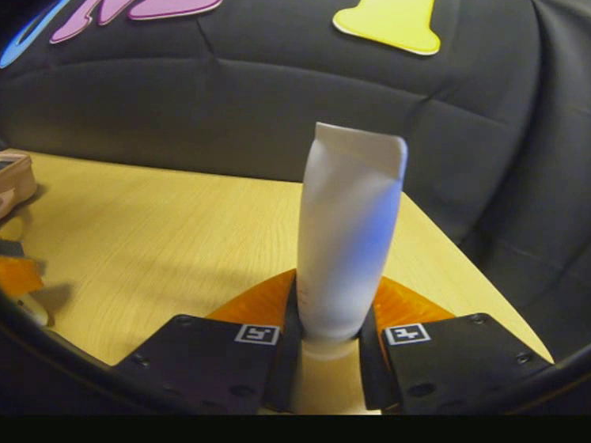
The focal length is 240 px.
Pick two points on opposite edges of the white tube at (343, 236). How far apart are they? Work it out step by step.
Actual span: about 3.0 cm
Edge pixels: (299, 228), (389, 245)
Span in the image = sqrt((389 - 299)^2 + (245 - 228)^2) = 92 px
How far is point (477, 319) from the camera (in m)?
0.06
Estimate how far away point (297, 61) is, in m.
0.32
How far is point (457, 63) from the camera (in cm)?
32.6
